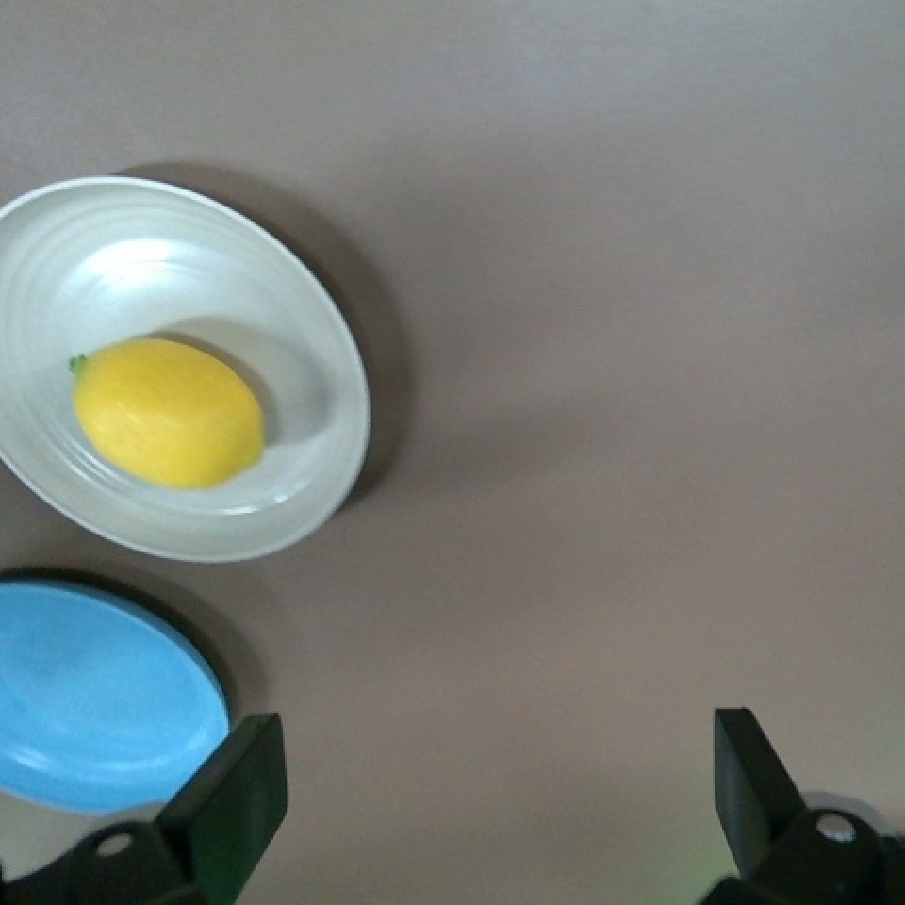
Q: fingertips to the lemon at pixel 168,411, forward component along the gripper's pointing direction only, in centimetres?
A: about 16.3 centimetres
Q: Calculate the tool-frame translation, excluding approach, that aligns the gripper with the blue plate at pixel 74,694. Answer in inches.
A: 11.8 inches left, then 5.3 inches down
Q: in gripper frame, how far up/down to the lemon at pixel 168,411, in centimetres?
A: 6.1 centimetres up
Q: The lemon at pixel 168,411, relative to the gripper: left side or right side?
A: left
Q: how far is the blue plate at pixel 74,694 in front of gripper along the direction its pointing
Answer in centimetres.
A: about 30.3 centimetres
